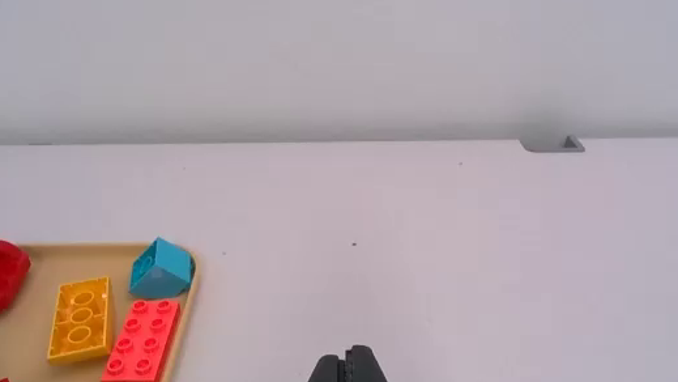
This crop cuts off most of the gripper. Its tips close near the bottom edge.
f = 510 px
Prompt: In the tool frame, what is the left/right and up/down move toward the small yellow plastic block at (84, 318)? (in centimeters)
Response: left 16.3, down 13.8

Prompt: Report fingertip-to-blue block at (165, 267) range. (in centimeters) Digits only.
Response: 28.4

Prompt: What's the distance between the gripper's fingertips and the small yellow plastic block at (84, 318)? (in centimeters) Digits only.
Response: 28.0

